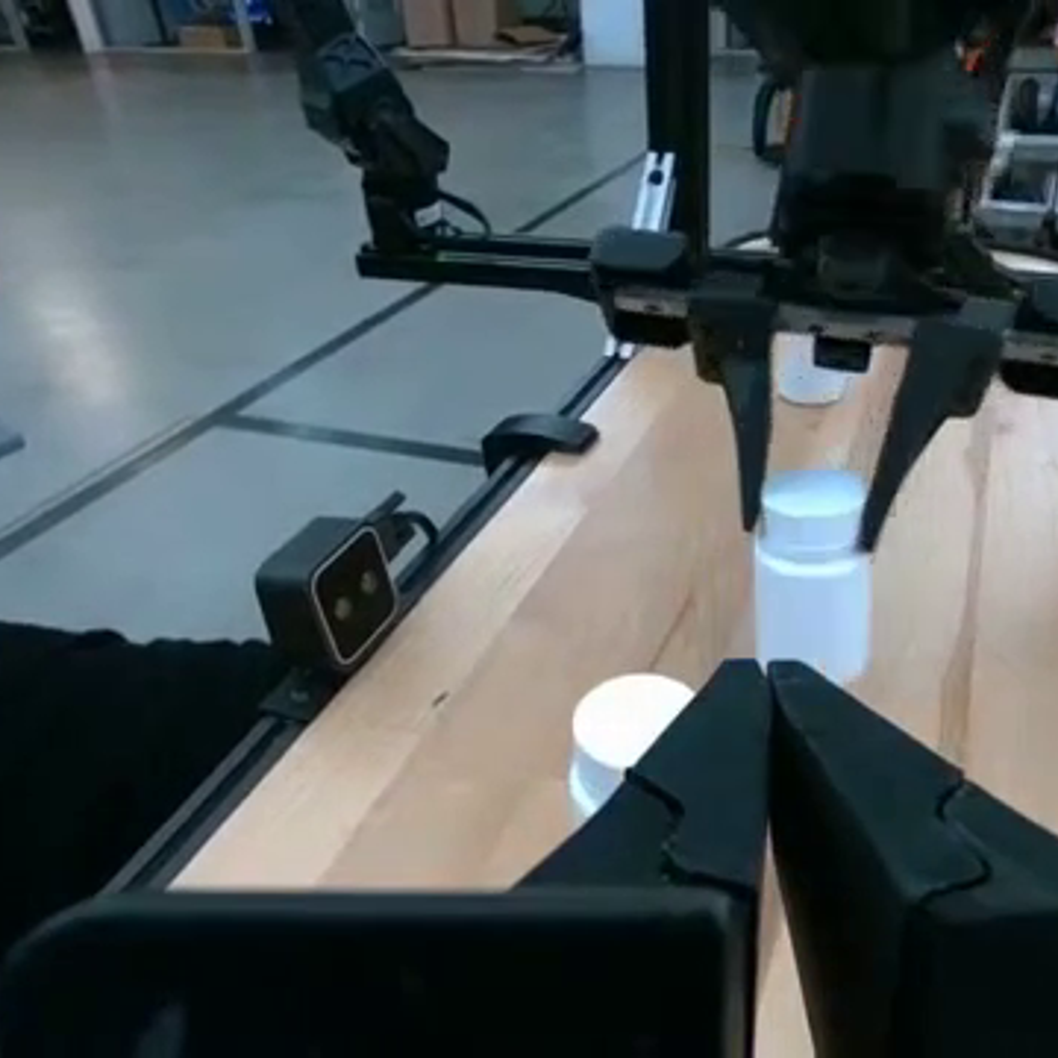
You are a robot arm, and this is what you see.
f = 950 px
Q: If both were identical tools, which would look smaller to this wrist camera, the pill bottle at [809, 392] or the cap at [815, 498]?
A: the pill bottle
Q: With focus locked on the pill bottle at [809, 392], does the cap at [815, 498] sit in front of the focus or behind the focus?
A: in front of the focus
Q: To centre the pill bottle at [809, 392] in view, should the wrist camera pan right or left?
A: right
